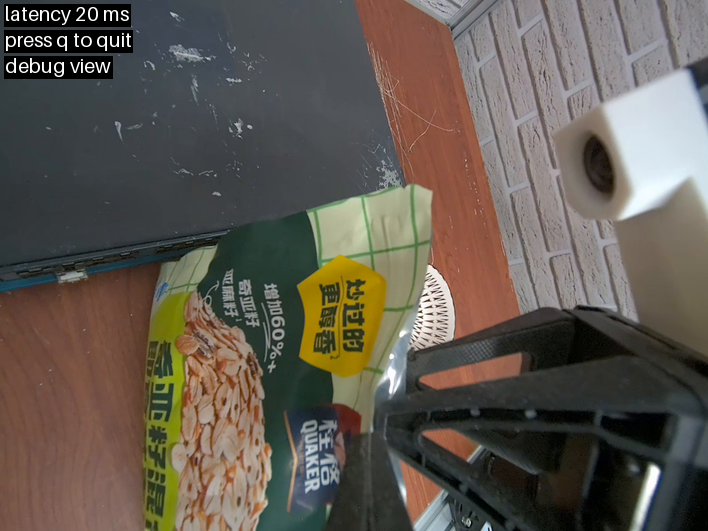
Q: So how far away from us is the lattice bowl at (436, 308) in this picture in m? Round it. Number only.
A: 0.37
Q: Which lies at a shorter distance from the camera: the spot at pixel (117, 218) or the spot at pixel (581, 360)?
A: spot at pixel (581, 360)
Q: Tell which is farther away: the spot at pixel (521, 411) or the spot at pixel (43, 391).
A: spot at pixel (43, 391)
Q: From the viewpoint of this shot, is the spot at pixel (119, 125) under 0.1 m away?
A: Nope.
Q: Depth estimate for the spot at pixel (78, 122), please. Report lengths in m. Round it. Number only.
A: 0.20
